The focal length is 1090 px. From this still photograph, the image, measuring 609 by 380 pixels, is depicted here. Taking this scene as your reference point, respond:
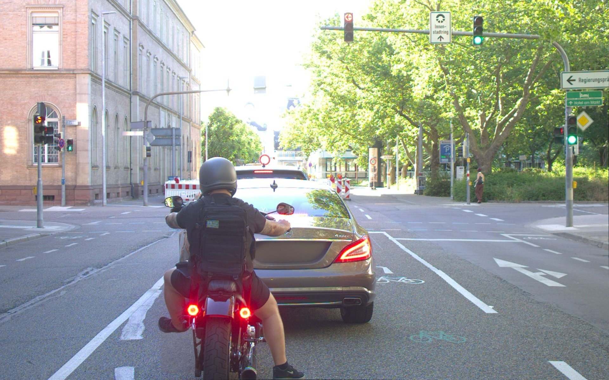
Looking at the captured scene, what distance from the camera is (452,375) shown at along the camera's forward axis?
26.9 ft

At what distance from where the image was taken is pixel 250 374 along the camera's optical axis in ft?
22.7

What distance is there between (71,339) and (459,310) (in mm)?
4275

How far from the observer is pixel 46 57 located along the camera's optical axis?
48.6 metres

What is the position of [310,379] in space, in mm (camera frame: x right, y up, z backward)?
(54, -1371, -7759)

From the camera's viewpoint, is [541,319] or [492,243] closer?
[541,319]

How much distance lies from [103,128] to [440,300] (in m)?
39.5

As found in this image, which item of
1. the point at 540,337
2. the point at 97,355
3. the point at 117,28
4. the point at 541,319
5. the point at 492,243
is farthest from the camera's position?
the point at 117,28

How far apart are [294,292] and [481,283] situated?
603cm

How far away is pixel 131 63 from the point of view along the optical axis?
57.3 metres

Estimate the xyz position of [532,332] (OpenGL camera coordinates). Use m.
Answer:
(2.20, -1.39, -10.40)

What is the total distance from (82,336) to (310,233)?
7.69 feet

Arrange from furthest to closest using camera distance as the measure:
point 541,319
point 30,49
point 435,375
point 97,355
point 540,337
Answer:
point 30,49, point 541,319, point 540,337, point 97,355, point 435,375

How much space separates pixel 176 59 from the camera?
246ft

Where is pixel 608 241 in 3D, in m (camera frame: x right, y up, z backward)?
(6.75, -1.22, -23.99)

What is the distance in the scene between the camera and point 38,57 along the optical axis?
48343 millimetres

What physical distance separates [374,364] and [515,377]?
45.0 inches

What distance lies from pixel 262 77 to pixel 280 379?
44756mm

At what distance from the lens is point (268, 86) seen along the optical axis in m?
51.8

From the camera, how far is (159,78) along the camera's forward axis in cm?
6662

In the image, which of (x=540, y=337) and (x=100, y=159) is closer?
(x=540, y=337)

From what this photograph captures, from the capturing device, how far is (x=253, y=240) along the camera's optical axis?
7146 mm

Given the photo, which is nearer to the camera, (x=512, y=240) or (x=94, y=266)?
(x=94, y=266)
